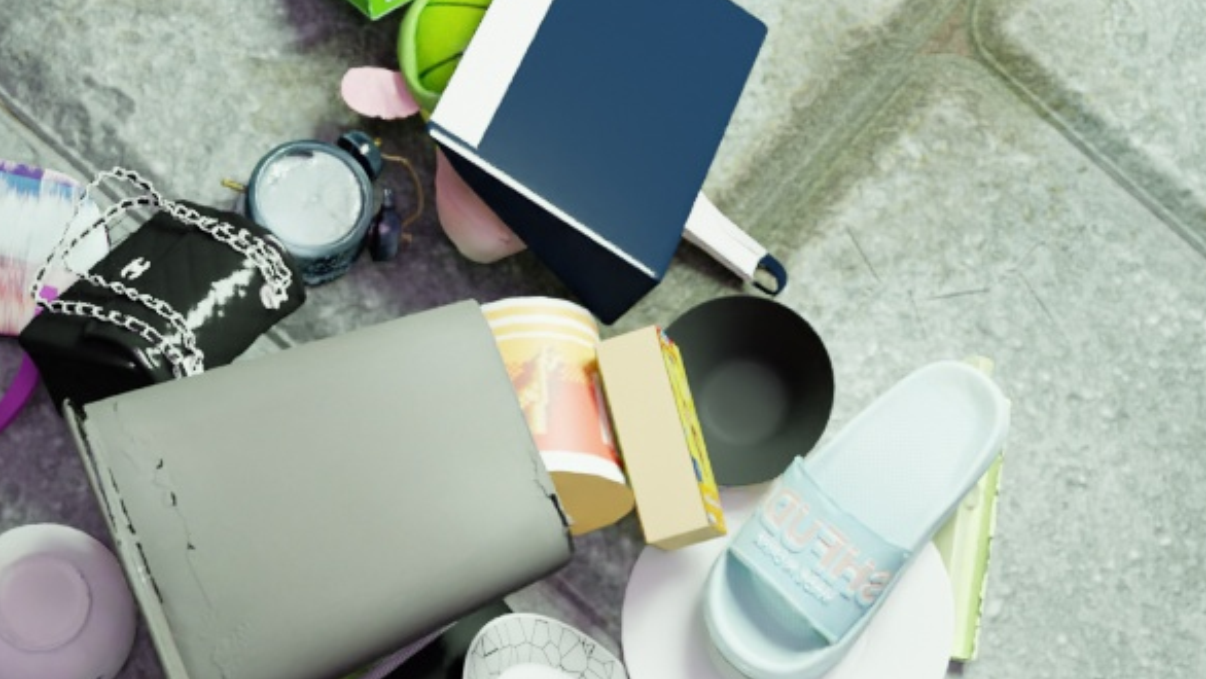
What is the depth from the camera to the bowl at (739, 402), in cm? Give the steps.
Edge pixels: (714, 297), (776, 477)
Actual size parallel to the image plane ≈ 12.5 cm
Size in pixels = √((776 − 714)² + (477 − 297)²) = 190 px
Focal length ≈ 1890 px
Distance = focal length × actual size ÷ size in pixels = 1890 × 12.5 ÷ 190 = 124.3 cm
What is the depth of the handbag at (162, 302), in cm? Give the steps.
Edge pixels: (192, 202), (68, 407)
Actual size parallel to the image plane ≈ 14.4 cm
Size in pixels = √((192 − 68)² + (407 − 202)²) = 240 px
Distance = focal length × actual size ÷ size in pixels = 1890 × 14.4 ÷ 240 = 113.4 cm
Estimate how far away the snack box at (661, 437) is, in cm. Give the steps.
Edge pixels: (629, 331), (688, 546)
Actual size parallel to the image plane ≈ 13.9 cm
Size in pixels = √((688 − 629)² + (546 − 331)²) = 223 px
Distance = focal length × actual size ÷ size in pixels = 1890 × 13.9 ÷ 223 = 117.8 cm
